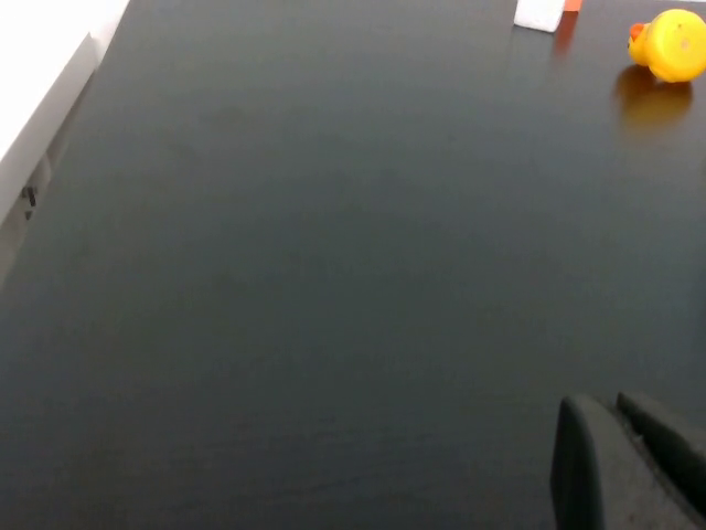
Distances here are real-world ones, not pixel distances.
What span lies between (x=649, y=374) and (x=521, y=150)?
17.3 cm

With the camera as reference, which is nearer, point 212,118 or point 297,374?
point 297,374

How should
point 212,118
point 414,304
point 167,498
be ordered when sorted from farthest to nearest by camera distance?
point 212,118 > point 414,304 > point 167,498

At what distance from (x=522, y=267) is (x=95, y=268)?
0.194 m

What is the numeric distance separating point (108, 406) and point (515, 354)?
0.158 metres

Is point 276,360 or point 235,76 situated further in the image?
point 235,76

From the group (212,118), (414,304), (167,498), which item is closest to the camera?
(167,498)

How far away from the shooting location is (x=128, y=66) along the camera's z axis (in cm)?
45.4

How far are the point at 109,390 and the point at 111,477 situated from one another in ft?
0.122

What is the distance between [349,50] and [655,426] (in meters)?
0.439

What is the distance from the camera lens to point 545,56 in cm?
49.7

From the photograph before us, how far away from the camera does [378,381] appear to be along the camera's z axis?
25.7cm

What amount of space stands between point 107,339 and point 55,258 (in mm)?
60

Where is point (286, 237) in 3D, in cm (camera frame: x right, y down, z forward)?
(-3.0, -1.7, 32.1)

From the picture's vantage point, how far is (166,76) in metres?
0.446

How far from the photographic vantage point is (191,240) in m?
0.315

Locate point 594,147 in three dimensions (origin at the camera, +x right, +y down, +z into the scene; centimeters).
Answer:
(14.7, -7.6, 40.1)

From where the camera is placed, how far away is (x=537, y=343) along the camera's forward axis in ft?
0.907

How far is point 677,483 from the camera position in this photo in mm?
87

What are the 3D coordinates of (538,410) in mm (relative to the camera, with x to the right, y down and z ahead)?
(72, 51, 252)

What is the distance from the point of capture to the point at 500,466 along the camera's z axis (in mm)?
233

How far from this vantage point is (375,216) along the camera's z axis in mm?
338

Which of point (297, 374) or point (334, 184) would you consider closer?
point (297, 374)
